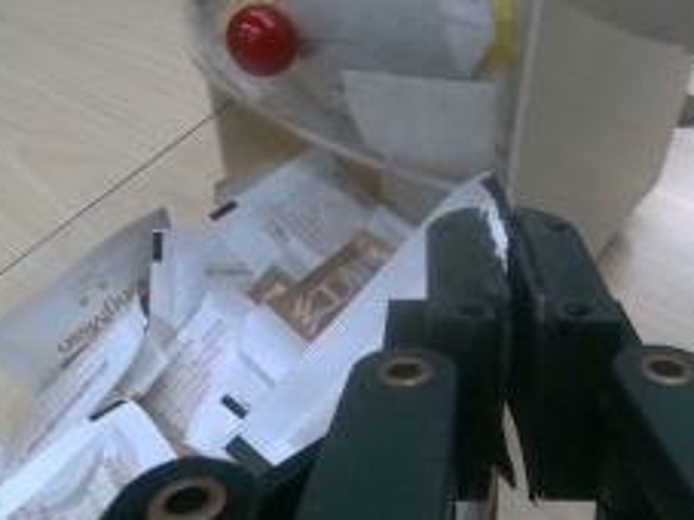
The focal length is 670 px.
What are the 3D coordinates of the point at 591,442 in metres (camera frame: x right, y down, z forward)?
(0.028, 0.021, 0.076)

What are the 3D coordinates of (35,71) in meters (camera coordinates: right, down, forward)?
(-0.195, -0.120, 0.439)

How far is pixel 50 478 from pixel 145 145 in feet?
0.760

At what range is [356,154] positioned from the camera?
18.1 cm

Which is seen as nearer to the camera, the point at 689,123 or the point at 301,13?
the point at 301,13

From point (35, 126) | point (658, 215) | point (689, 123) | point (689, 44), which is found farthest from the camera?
point (35, 126)

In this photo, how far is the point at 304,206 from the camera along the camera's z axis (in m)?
0.231

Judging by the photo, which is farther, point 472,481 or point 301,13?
point 301,13

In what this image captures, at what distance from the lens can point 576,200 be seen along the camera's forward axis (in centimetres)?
20.7

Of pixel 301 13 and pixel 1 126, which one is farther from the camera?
pixel 1 126

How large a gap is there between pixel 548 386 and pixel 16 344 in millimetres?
187

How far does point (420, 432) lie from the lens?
0.203ft

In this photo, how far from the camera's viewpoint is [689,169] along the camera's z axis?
33.6 centimetres

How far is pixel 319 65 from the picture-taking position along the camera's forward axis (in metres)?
0.167

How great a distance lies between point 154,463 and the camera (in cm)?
18.4

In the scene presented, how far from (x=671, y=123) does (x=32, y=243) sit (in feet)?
0.952

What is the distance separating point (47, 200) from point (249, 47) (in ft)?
0.735

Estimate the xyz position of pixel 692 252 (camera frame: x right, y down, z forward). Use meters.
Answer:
(0.160, -0.003, 0.291)

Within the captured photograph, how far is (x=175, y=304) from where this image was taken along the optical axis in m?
0.224

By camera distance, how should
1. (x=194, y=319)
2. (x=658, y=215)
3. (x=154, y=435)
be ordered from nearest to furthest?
(x=154, y=435)
(x=194, y=319)
(x=658, y=215)

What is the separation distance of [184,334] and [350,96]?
9.2 cm

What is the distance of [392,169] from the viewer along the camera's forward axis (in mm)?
176

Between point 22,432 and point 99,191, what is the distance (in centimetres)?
16.0
